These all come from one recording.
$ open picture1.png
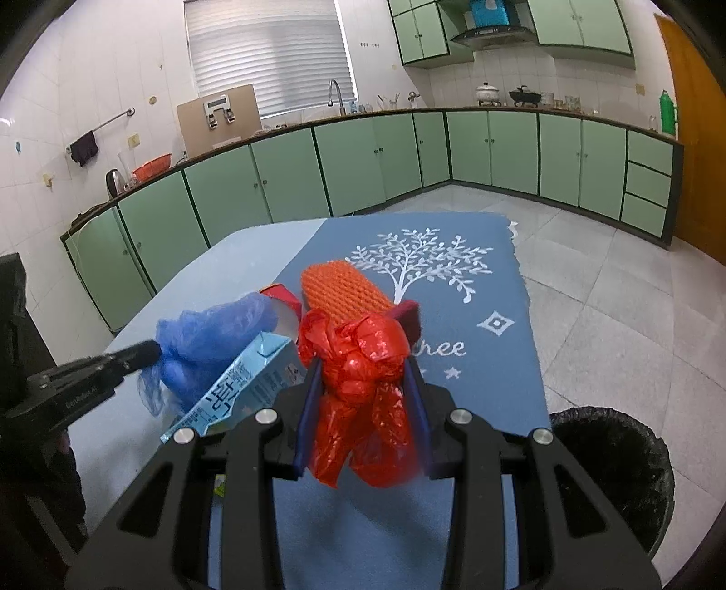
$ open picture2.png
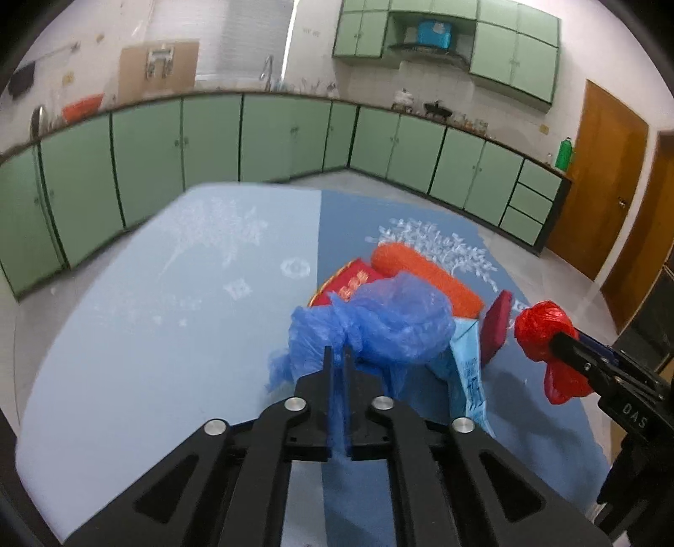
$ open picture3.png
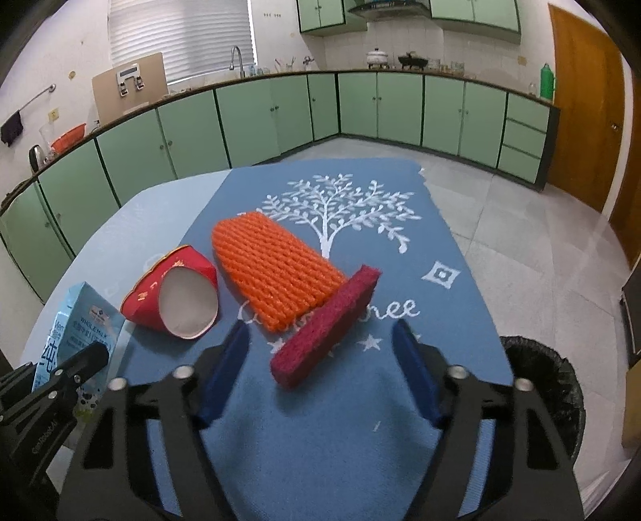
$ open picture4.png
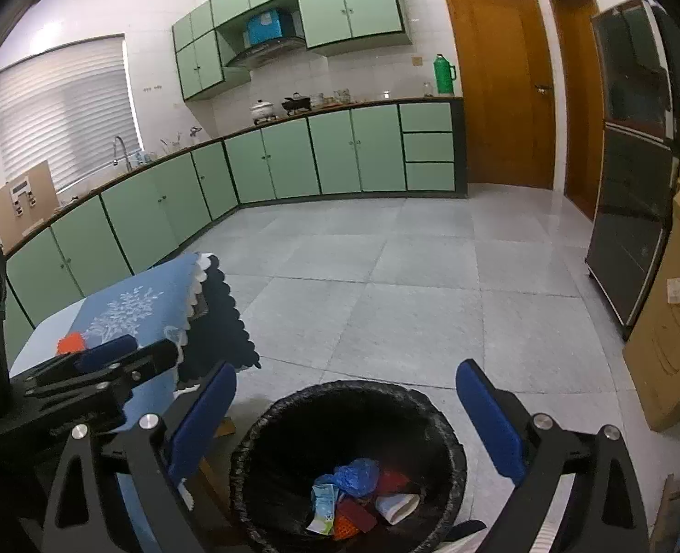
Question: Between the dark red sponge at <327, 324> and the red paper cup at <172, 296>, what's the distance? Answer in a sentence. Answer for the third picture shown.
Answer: My estimate is 10.5 cm.

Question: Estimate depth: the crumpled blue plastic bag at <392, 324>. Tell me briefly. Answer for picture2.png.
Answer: Approximately 13.5 cm.

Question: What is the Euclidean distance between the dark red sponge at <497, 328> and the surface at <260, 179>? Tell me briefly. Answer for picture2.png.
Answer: Somewhere around 195.2 cm.

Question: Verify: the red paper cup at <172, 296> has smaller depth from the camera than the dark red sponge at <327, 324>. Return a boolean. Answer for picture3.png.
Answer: False

